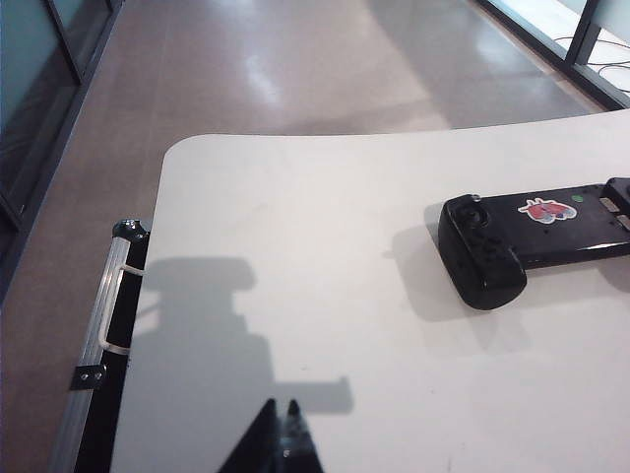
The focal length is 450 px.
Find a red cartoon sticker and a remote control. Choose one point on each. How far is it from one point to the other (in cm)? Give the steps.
Red cartoon sticker: pixel (541, 211), depth ≈ 40.8 cm
Remote control: pixel (497, 236), depth ≈ 36.8 cm
Offset across the image ≈ 6.0 cm
Depth offset = 40.8 - 36.8 = 4.0 cm
Total distance = sqrt(offset across the image^2 + depth offset^2) = sqrt(6.0^2 + 4.0^2) = 7.2 cm
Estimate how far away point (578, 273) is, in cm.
39.5
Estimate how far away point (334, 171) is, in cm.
49.3
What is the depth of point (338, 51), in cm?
247.0
